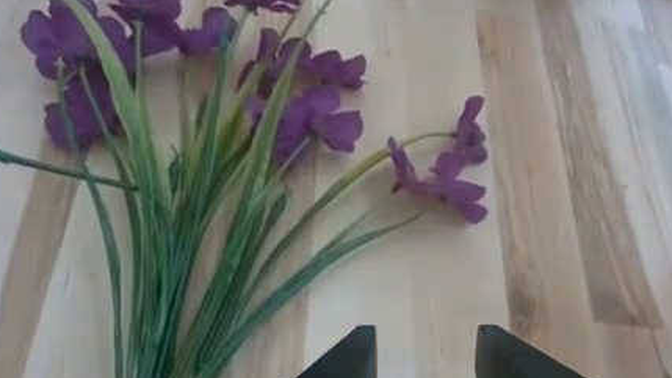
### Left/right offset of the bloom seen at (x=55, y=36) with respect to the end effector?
left: 0.136 m

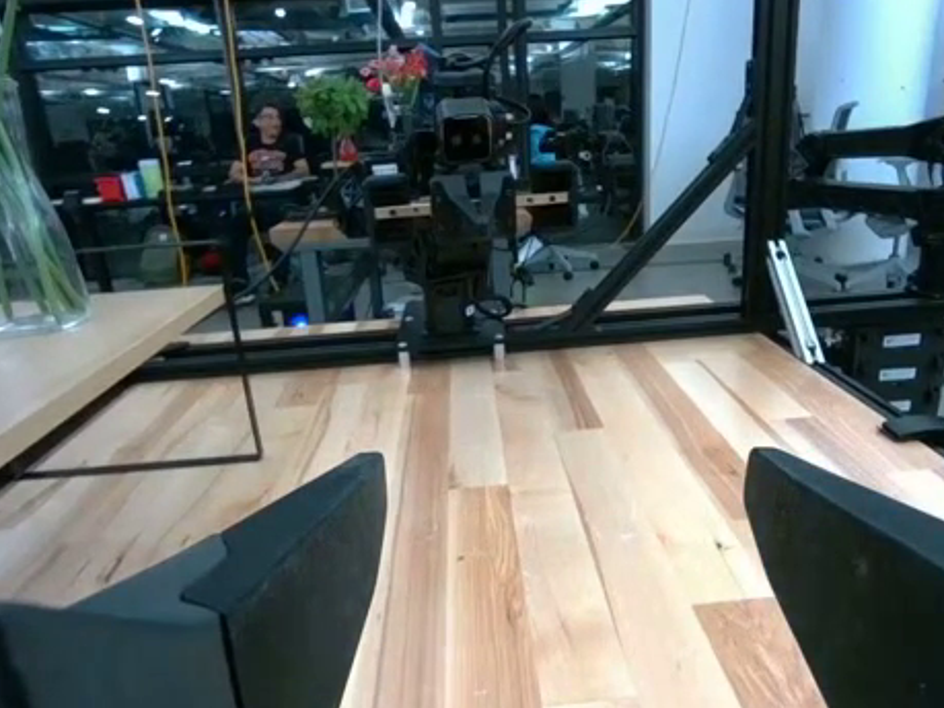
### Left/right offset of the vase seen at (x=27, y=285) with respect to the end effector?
left: 0.303 m

